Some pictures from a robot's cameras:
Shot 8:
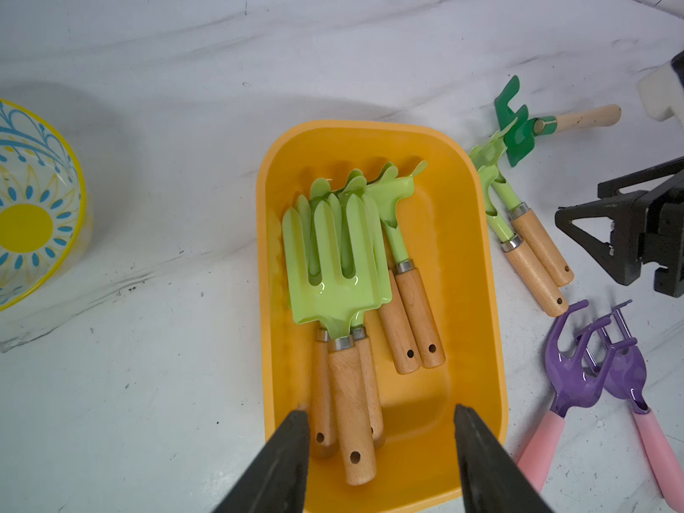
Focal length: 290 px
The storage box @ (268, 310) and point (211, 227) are 4 inches apart.
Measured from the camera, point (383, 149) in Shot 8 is 9 inches away.
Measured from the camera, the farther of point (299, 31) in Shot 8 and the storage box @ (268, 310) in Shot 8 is point (299, 31) in Shot 8.
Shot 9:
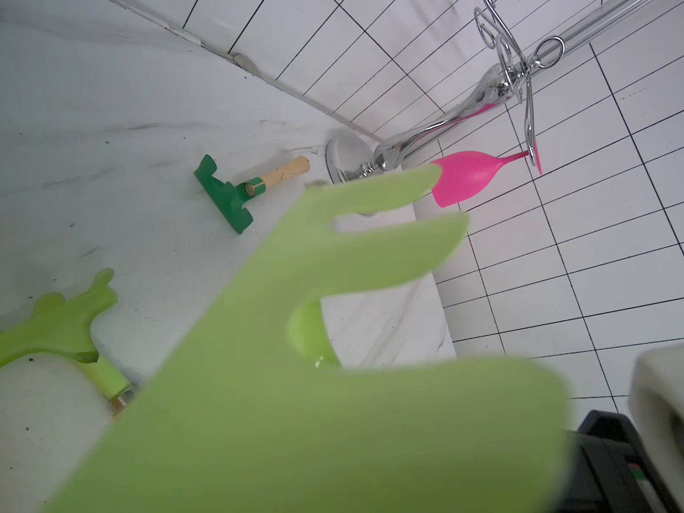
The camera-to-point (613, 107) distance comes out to 19 inches.
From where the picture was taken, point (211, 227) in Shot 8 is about 10 inches away.
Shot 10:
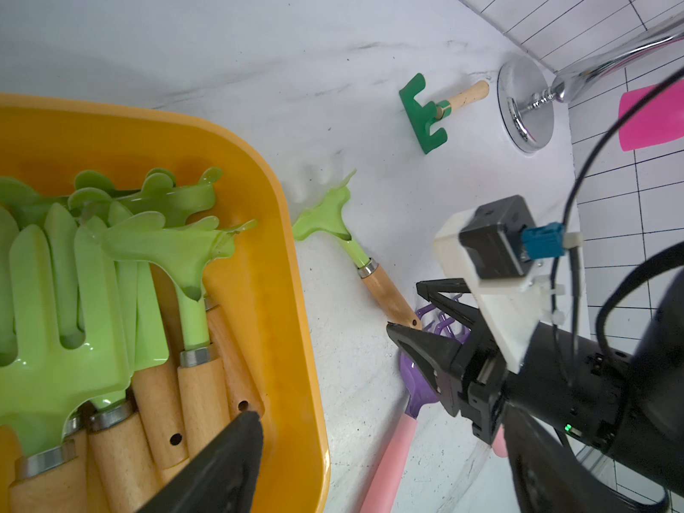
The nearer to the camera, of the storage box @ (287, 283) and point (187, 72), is the storage box @ (287, 283).
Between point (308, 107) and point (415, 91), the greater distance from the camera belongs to point (415, 91).
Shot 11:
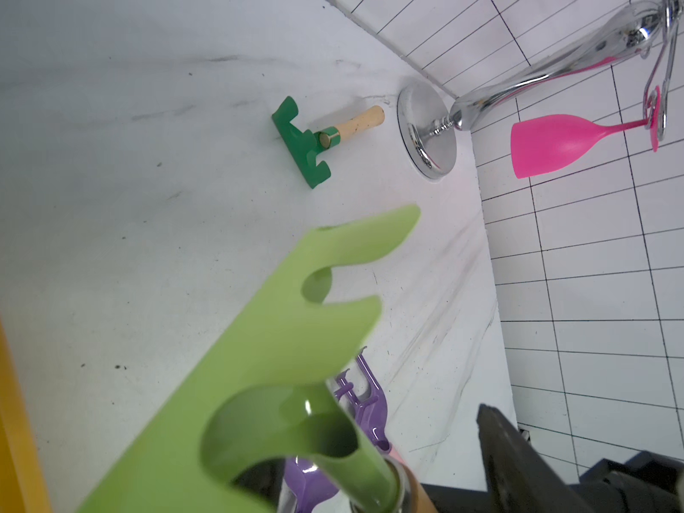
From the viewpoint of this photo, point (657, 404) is 18 inches away.
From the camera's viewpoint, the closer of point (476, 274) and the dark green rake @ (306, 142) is the dark green rake @ (306, 142).
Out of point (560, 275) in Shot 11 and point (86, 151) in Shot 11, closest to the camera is point (86, 151) in Shot 11.
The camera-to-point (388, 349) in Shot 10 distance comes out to 12 inches.
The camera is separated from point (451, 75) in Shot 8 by 11 inches.
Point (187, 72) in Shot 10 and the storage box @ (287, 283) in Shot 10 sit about 7 inches from each other.
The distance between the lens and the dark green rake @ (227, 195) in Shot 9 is 13 inches.
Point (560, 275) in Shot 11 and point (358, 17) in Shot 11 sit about 23 inches from each other.
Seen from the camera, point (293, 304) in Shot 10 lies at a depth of 7 inches.
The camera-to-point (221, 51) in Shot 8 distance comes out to 10 inches.
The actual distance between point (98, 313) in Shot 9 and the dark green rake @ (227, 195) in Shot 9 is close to 6 inches.
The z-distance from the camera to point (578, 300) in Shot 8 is 11 inches.
